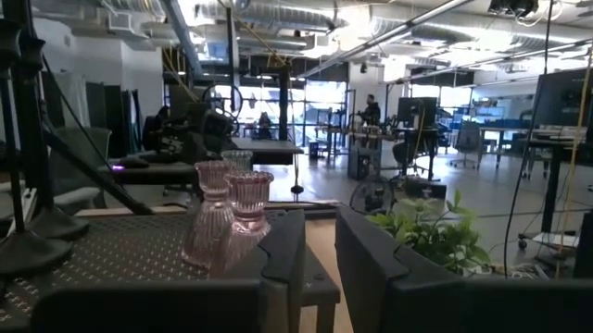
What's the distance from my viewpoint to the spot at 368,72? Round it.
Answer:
17 ft
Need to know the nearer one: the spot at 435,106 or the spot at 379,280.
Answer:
the spot at 379,280
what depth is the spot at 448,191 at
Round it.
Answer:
13 ft
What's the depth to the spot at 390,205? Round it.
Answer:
10 ft
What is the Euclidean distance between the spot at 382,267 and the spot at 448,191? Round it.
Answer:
15 ft
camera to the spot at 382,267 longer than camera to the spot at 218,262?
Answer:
no
